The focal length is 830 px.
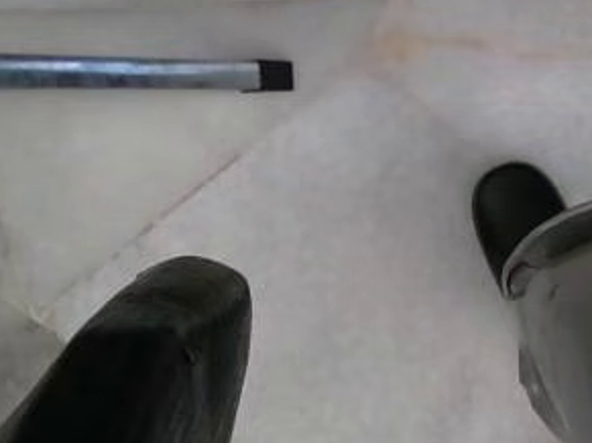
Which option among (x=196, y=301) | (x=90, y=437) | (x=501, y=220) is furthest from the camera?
(x=501, y=220)

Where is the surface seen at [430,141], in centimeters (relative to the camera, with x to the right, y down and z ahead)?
(10.0, -6.0, 60.3)

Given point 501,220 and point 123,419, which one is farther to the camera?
point 501,220

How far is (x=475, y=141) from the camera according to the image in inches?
23.52

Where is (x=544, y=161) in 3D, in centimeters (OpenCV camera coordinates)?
(18.5, -4.5, 59.1)

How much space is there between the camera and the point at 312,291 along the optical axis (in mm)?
627

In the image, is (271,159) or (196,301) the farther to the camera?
(271,159)

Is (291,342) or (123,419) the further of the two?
(291,342)

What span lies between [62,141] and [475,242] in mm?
315

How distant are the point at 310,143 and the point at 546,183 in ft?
0.582

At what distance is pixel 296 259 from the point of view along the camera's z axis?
0.627m

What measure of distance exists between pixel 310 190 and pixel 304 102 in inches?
2.55

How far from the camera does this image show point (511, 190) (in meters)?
0.586

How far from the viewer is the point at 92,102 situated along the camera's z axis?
0.637 metres

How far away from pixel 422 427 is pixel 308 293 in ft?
0.443

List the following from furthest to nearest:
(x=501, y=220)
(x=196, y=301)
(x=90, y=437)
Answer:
1. (x=501, y=220)
2. (x=196, y=301)
3. (x=90, y=437)

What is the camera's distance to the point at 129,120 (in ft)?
2.082

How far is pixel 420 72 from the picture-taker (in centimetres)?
59.9

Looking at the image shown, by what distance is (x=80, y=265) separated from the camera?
2.142ft

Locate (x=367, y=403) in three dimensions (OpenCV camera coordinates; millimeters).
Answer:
(56, 140, 627)

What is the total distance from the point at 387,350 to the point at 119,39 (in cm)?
30.3

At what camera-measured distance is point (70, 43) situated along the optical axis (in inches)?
25.01

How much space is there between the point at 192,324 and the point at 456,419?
0.570 metres
